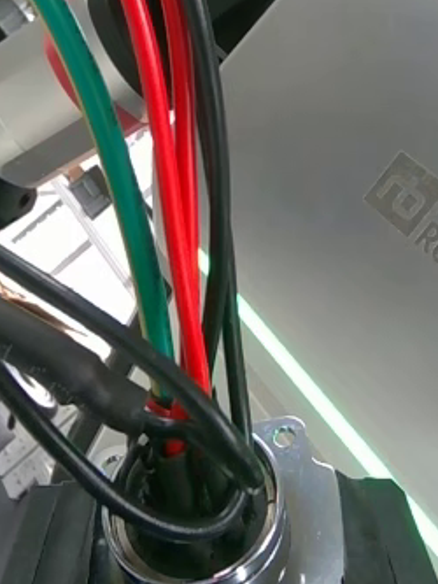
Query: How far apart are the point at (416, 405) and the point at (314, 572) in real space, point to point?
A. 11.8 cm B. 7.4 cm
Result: B.
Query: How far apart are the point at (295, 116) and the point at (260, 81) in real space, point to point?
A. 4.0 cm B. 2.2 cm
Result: B.
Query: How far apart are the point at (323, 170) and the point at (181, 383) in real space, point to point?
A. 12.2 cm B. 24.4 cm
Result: A.
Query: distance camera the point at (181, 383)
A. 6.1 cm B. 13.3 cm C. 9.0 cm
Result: C.
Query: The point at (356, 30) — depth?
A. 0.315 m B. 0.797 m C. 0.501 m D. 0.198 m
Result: D.
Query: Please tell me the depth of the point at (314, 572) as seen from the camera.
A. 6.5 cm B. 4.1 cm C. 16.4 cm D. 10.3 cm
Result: D.
